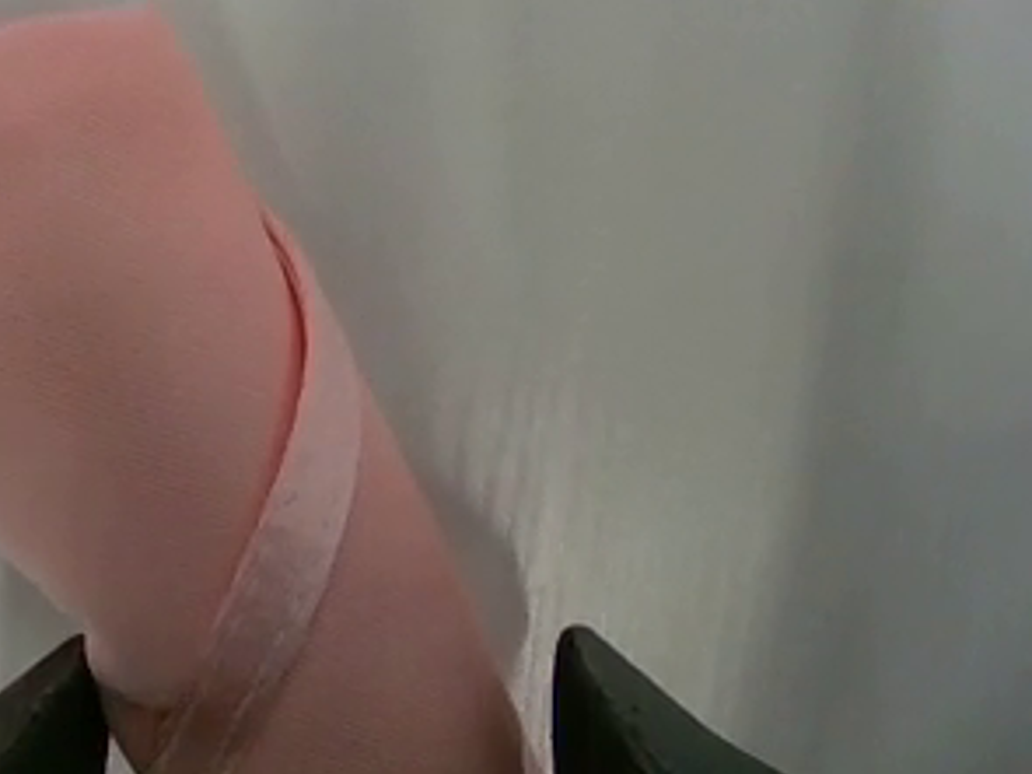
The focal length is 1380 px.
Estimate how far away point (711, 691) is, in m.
0.166
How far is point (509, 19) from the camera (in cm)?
14.7
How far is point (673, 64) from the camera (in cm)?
15.0
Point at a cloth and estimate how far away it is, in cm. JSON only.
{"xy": [22, 229], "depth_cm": 12.9}
